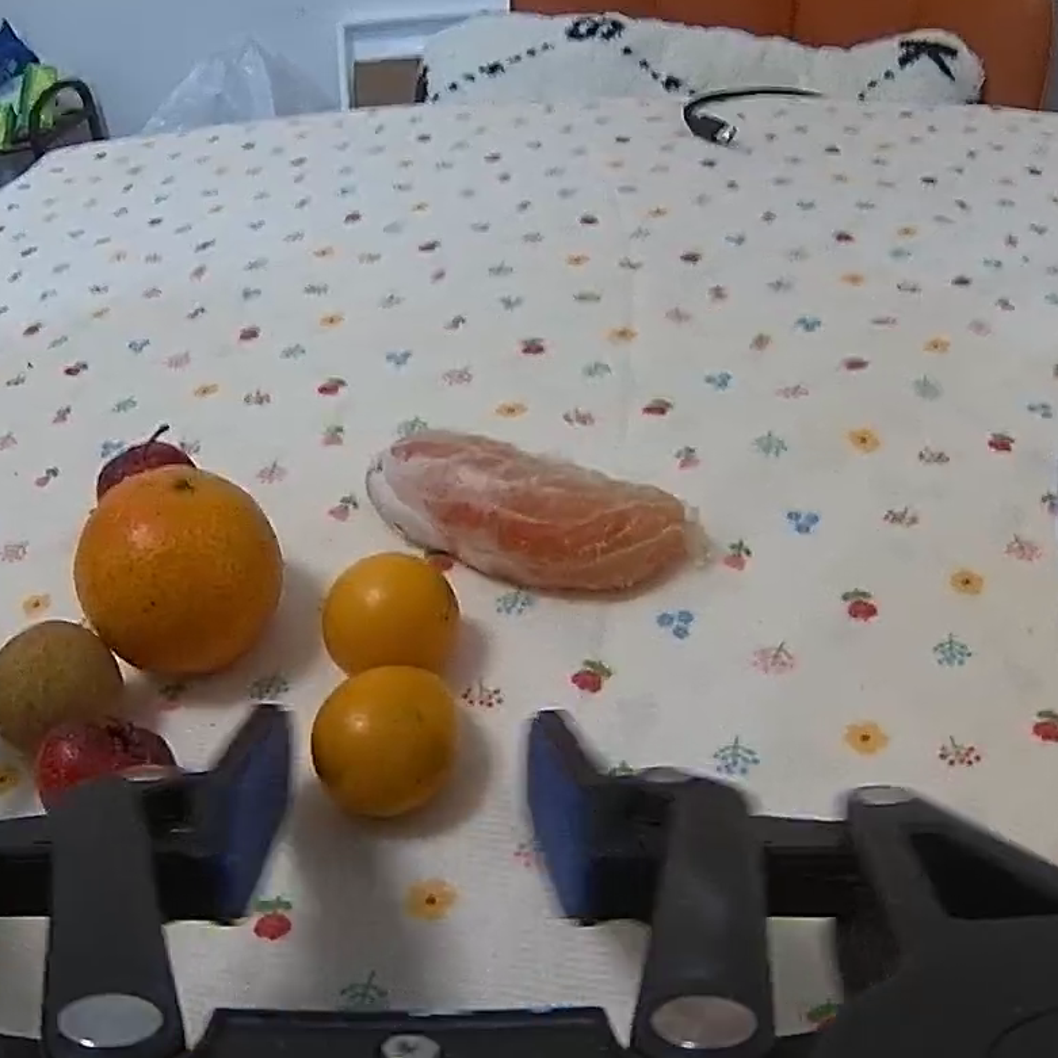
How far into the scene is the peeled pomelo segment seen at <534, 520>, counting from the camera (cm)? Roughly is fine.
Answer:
19 cm
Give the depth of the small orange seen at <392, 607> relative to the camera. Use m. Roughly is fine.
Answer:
0.18 m
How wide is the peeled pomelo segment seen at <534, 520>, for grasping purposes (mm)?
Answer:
27 mm
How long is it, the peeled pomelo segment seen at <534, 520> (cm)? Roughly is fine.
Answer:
7 cm
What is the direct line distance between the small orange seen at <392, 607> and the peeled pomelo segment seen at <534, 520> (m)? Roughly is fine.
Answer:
0.03 m
